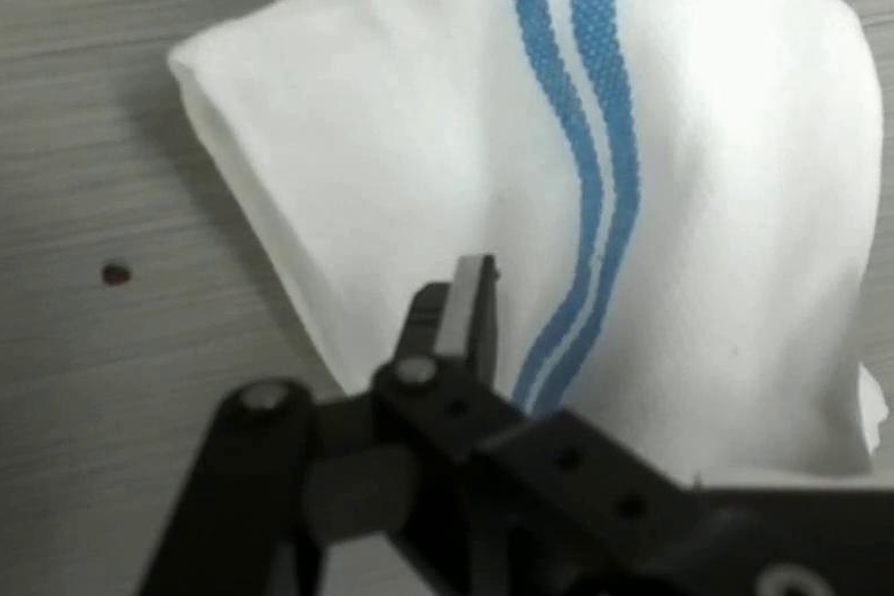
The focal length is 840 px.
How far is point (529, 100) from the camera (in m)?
0.172
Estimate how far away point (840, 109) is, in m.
0.172
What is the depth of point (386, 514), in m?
0.114
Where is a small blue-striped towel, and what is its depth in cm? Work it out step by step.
Pixel: (570, 101)
Edges: (237, 198), (878, 191)
Apparent span = sqrt((878 - 237)**2 + (198 - 191)**2) = 641 px
True span ~ 13.5 cm
Distance = focal length * true span / apparent span = 840 * 13.5 / 641 = 17.7 cm
